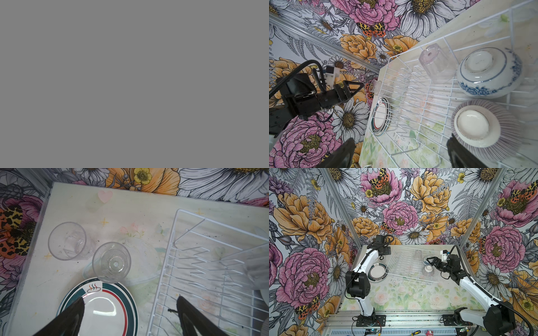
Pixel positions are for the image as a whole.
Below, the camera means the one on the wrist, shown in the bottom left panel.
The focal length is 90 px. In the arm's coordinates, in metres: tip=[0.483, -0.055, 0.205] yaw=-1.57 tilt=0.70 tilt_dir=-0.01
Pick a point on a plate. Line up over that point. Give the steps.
Plate: at (101, 310)
Going straight down, the gripper lands at: (129, 283)
Offset right in the image ≈ -0.070 m
Offset up in the image ≈ -0.059 m
Image right, in the arm's axes = (cos(yaw), sin(yaw)) = (cos(-1.57), sin(-1.57)) = (0.001, -1.000)
Image up, in the arm's axes = (-sin(yaw), cos(yaw)) = (1.000, 0.001)
Move = offset right × image right + offset up × image up = -0.070 × (0.001, -1.000) + (-0.059) × (1.000, 0.001) = (-0.059, 0.070) m
Target = tip + move = (0.483, -0.055) + (-0.059, 0.070) = (0.424, 0.015) m
Distance to move = √((-0.059)² + 0.070²) = 0.092 m
Lined up to begin with (within 0.02 m)? 0.092 ≥ 0.02, so no
